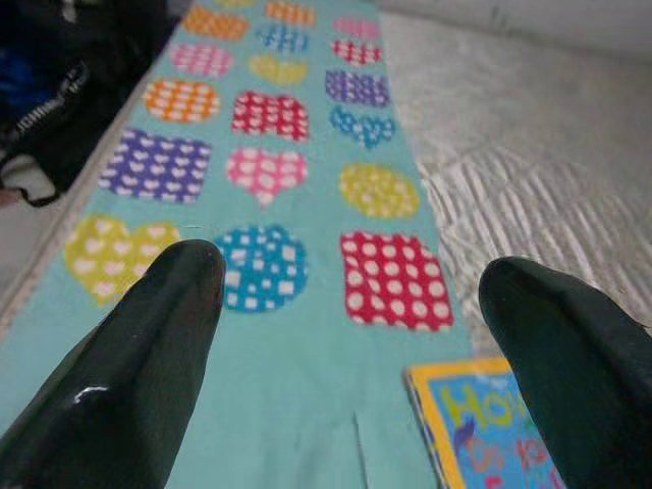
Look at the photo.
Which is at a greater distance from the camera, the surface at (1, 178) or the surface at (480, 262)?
the surface at (1, 178)

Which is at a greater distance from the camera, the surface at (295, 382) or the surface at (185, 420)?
the surface at (295, 382)

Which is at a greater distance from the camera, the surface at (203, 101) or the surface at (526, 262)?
the surface at (203, 101)

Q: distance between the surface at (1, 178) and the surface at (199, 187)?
32.0 inches

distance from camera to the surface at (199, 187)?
22.6 inches

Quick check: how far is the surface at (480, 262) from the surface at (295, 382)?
12.7 inches

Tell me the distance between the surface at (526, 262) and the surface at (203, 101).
28.6 inches

